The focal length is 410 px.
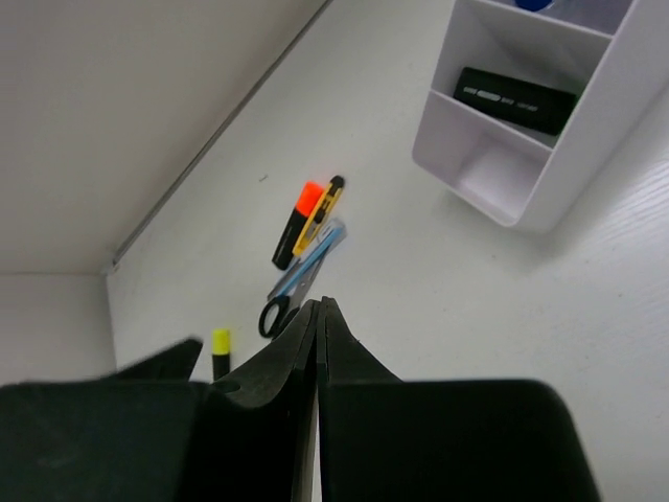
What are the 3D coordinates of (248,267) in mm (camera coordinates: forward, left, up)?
(531, 113, -17)

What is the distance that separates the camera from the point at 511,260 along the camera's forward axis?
0.314 metres

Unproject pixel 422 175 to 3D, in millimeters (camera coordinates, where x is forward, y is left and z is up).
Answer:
(371, -78, 71)

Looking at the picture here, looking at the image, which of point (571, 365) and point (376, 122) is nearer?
point (571, 365)

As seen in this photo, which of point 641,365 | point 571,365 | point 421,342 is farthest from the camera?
point 421,342

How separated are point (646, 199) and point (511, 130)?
0.109 metres

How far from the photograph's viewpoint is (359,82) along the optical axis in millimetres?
430

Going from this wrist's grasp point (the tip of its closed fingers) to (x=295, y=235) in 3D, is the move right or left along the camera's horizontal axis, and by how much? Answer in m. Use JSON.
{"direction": "left", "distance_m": 0.040}

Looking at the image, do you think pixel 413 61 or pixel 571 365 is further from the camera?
pixel 413 61

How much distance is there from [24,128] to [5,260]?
1.143 feet

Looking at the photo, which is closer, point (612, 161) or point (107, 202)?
point (612, 161)

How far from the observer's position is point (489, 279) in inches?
12.77

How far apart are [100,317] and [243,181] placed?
21.24 inches

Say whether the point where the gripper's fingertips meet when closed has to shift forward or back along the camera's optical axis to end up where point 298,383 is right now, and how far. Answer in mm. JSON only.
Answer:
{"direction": "back", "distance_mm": 73}

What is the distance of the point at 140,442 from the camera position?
0.100 ft

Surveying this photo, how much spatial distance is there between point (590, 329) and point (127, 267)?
0.770 m

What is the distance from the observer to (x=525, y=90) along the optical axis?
0.877 feet

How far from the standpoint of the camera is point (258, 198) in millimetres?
526

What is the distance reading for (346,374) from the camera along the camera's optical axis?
80mm

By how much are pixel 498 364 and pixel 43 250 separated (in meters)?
0.790

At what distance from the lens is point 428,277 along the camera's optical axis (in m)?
0.360

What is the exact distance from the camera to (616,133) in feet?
0.844

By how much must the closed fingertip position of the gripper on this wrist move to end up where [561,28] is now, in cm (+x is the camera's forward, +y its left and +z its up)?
(4.9, -11.5, 12.9)

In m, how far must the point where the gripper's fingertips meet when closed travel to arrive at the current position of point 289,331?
0.040

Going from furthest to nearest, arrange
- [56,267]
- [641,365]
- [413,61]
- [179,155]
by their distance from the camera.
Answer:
[56,267] → [179,155] → [413,61] → [641,365]

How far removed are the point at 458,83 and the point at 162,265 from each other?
1.883 feet

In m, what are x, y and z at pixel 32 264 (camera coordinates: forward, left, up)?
(0.773, 0.575, -0.019)
